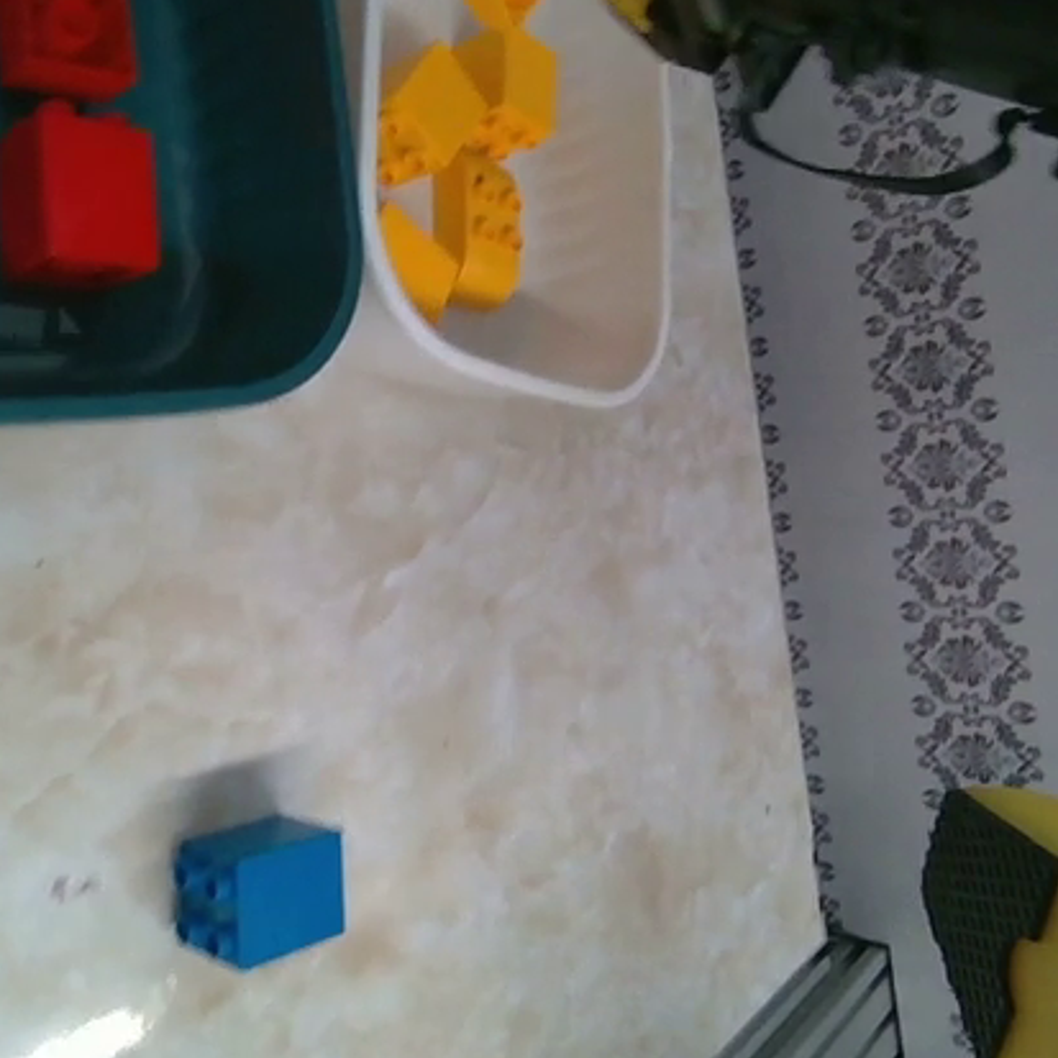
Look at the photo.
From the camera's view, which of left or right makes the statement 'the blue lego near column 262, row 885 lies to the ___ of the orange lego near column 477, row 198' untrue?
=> right
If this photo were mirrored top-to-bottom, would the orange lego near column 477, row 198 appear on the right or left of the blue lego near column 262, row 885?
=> right
